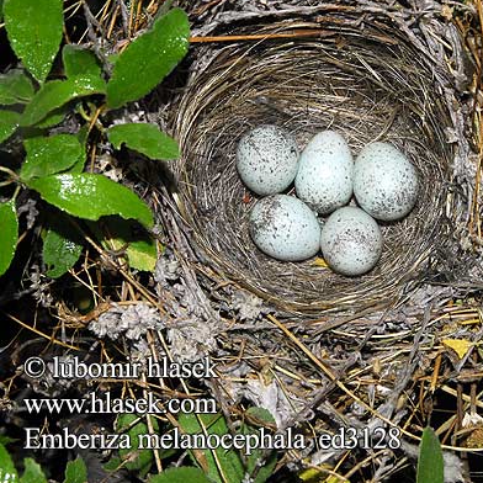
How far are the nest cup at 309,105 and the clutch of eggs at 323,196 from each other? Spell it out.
three centimetres
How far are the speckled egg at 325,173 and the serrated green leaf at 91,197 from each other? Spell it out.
ten centimetres
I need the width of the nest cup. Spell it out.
eight centimetres
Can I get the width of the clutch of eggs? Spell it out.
five centimetres
